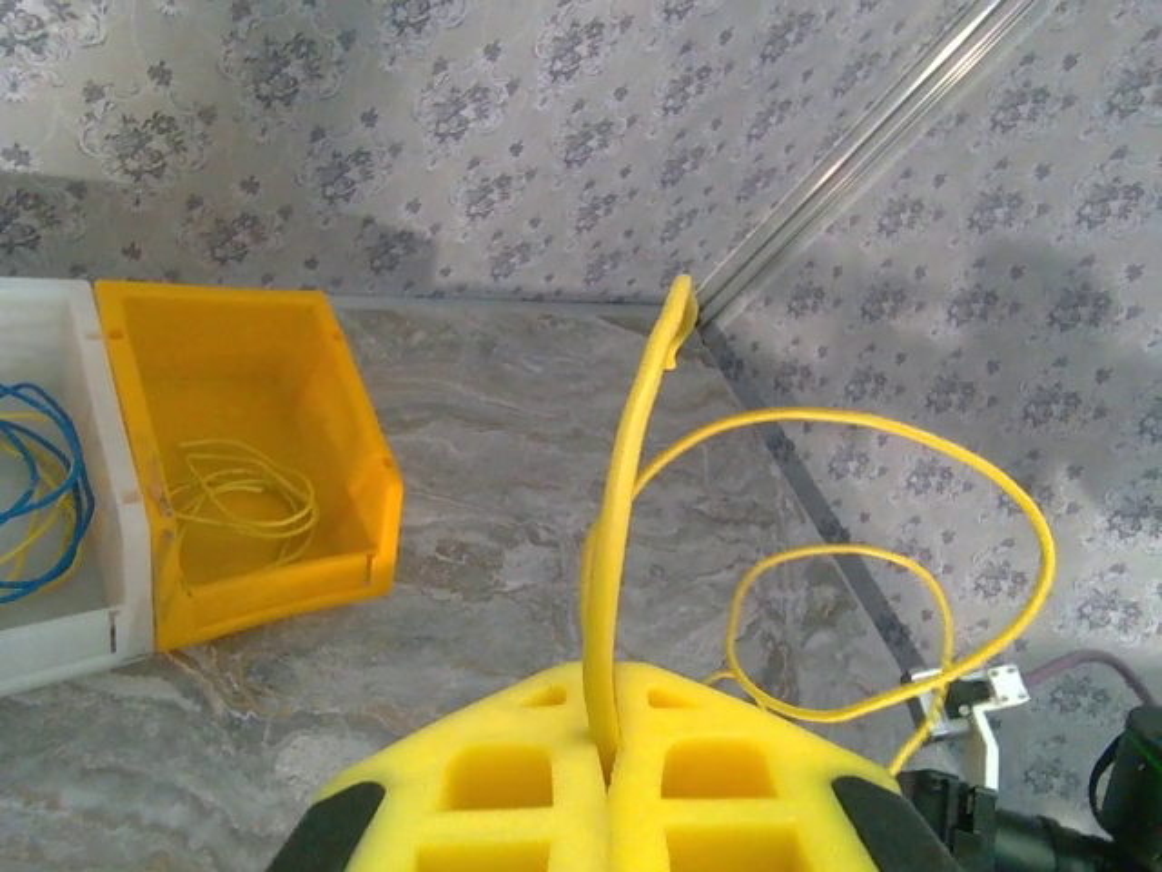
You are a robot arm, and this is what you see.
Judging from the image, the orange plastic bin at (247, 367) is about 18.2 centimetres long.
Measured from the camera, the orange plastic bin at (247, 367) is 44.3 centimetres away.
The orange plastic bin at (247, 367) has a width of 12.0 centimetres.
